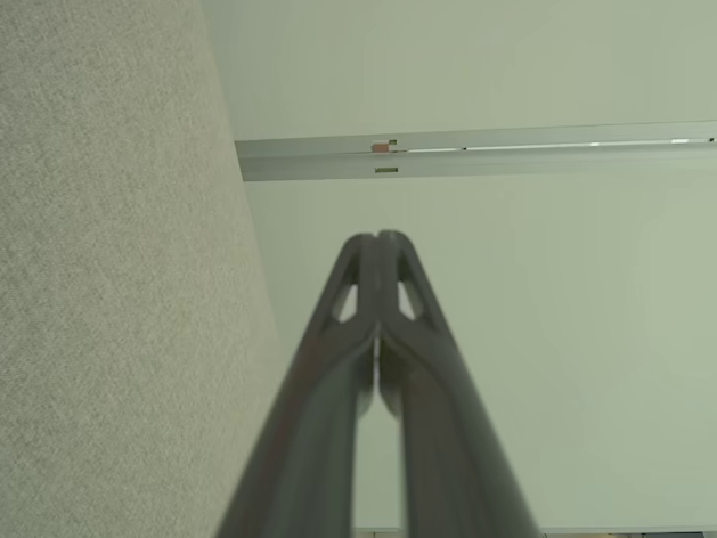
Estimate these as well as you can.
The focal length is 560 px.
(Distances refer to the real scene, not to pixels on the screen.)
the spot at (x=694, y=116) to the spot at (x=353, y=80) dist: 18 inches
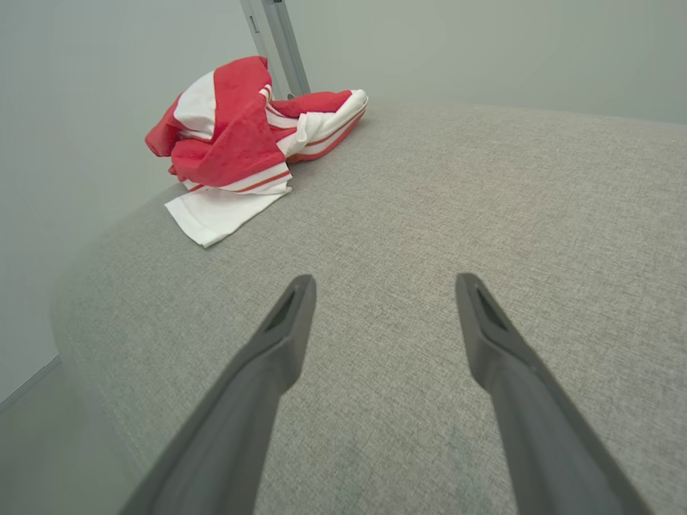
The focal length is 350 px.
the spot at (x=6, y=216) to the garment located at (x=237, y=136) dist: 21 inches
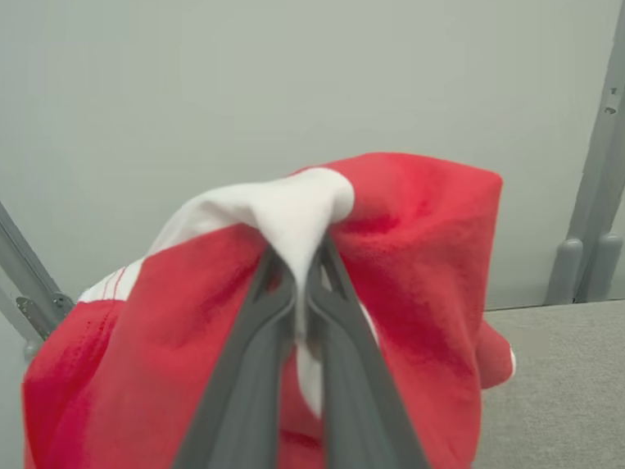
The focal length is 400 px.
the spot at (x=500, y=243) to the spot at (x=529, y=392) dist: 15 inches
